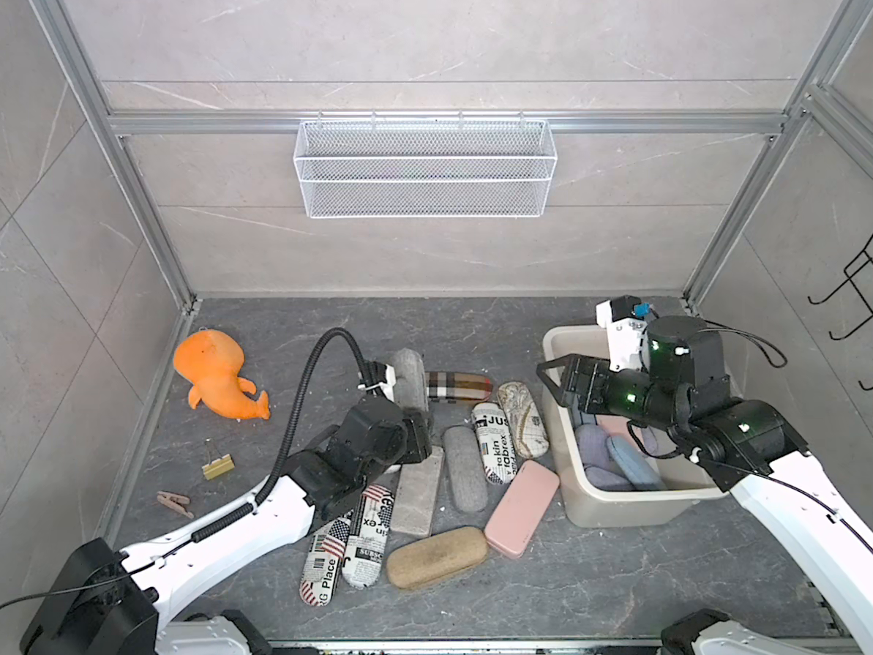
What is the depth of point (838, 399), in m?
0.86
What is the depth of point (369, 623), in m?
0.80
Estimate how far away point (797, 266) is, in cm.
95.9
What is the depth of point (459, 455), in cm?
93.6
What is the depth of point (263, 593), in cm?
82.6
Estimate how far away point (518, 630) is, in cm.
79.3
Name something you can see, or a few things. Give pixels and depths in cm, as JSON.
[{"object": "map print glasses case", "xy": [529, 432], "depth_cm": 97.0}, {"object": "newspaper print case", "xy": [500, 461], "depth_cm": 93.3}, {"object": "pink flat case", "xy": [526, 498], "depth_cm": 90.2}, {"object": "grey fabric case", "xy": [468, 483], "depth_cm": 90.4}, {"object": "tan fabric case front", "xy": [407, 563], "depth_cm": 82.5}]
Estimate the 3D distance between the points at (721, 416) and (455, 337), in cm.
68.4
